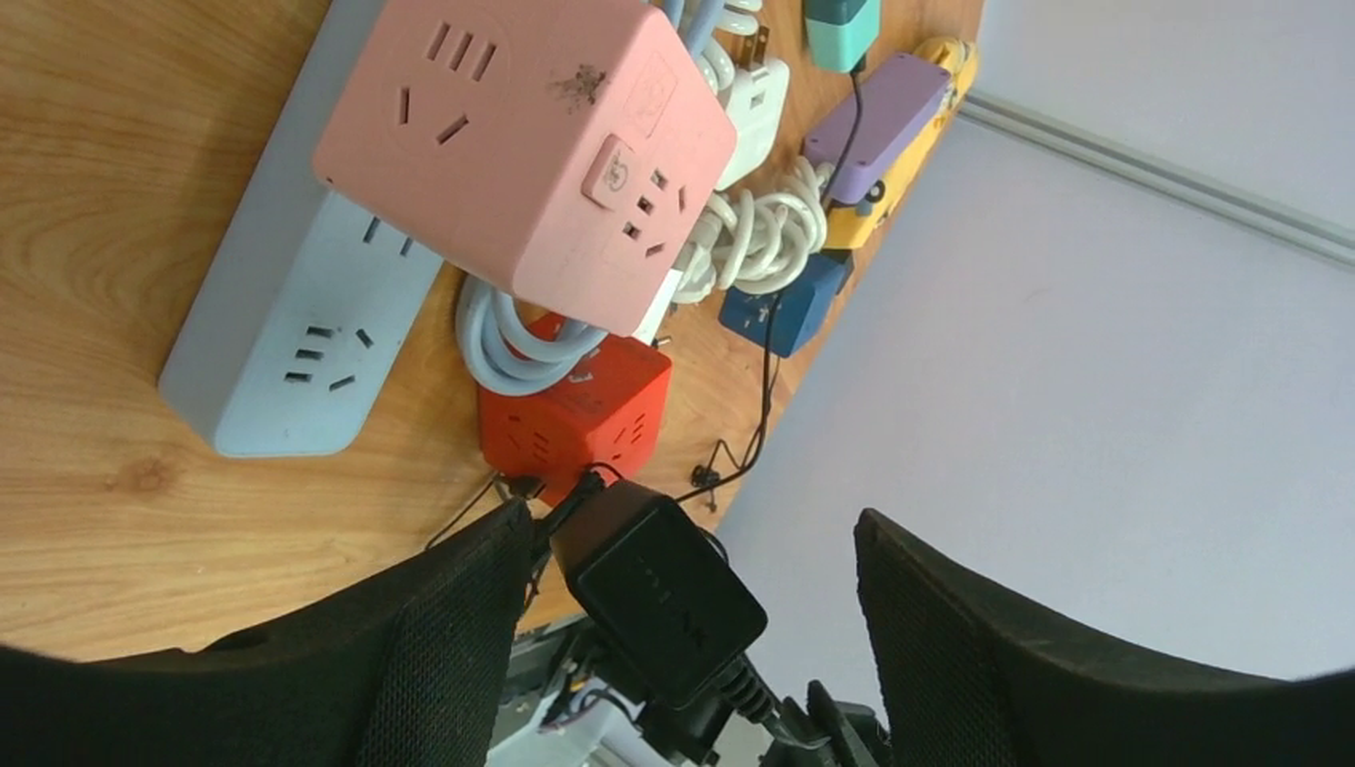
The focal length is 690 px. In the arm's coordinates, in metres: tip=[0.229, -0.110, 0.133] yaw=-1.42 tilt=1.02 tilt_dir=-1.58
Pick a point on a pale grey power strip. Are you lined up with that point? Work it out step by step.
Pale grey power strip: pixel (294, 342)
Where the gripper would land, going straight down: (378, 291)
Gap right in the image ≈ -0.025 m
Gap up in the image ≈ 0.005 m (measured parallel to the ground, though from here the point appears below the landing spot)
Image right, in the arm's axes = (cos(yaw), sin(yaw)) = (cos(-1.42), sin(-1.42)) = (0.150, -0.989)
Image up, in the arm's axes = (-sin(yaw), cos(yaw)) = (0.989, 0.150)
Move = gap right × image right + gap up × image up = -0.025 × (0.150, -0.989) + 0.005 × (0.989, 0.150) = (0.001, 0.025) m
Target = tip + move = (0.229, -0.110) + (0.001, 0.025) = (0.230, -0.085) m
Length of the move = √(0.001² + 0.025²) = 0.025 m
Lined up (within 0.02 m)? 0.025 ≥ 0.02, so no
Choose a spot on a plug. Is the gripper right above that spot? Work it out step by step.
Plug: pixel (655, 593)
Where the gripper would land, going straight down: (378, 291)
Gap right in the image ≈ -0.024 m (measured parallel to the ground, though from here the point appears right of the landing spot)
Gap up in the image ≈ -0.004 m
Image right, in the arm's axes = (cos(yaw), sin(yaw)) = (cos(-1.42), sin(-1.42)) = (0.150, -0.989)
Image up, in the arm's axes = (-sin(yaw), cos(yaw)) = (0.989, 0.150)
Move = gap right × image right + gap up × image up = -0.024 × (0.150, -0.989) + (-0.004) × (0.989, 0.150) = (-0.008, 0.023) m
Target = tip + move = (0.229, -0.110) + (-0.008, 0.023) = (0.221, -0.087) m
Length of the move = √((-0.008)² + 0.023²) = 0.024 m
Lined up (within 0.02 m)? 0.024 ≥ 0.02, so no
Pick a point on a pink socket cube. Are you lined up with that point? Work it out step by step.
Pink socket cube: pixel (529, 144)
Where the gripper would land, going straight down: (378, 291)
Gap right in the image ≈ 0.017 m
Gap up in the image ≈ 0.055 m
Image right, in the arm's axes = (cos(yaw), sin(yaw)) = (cos(-1.42), sin(-1.42)) = (0.150, -0.989)
Image up, in the arm's axes = (-sin(yaw), cos(yaw)) = (0.989, 0.150)
Move = gap right × image right + gap up × image up = 0.017 × (0.150, -0.989) + 0.055 × (0.989, 0.150) = (0.057, -0.009) m
Target = tip + move = (0.229, -0.110) + (0.057, -0.009) = (0.286, -0.119) m
Length of the move = √(0.057² + (-0.009)²) = 0.058 m
Lined up (within 0.02 m)? 0.058 ≥ 0.02, so no
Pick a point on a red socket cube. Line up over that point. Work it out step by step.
Red socket cube: pixel (577, 408)
Where the gripper would land, going straight down: (378, 291)
Gap right in the image ≈ 0.038 m
Gap up in the image ≈ -0.092 m
Image right, in the arm's axes = (cos(yaw), sin(yaw)) = (cos(-1.42), sin(-1.42)) = (0.150, -0.989)
Image up, in the arm's axes = (-sin(yaw), cos(yaw)) = (0.989, 0.150)
Move = gap right × image right + gap up × image up = 0.038 × (0.150, -0.989) + (-0.092) × (0.989, 0.150) = (-0.085, -0.051) m
Target = tip + move = (0.229, -0.110) + (-0.085, -0.051) = (0.144, -0.161) m
Length of the move = √((-0.085)² + (-0.051)²) = 0.099 m
Lined up before the move (within 0.02 m)? 0.099 ≥ 0.02, so no
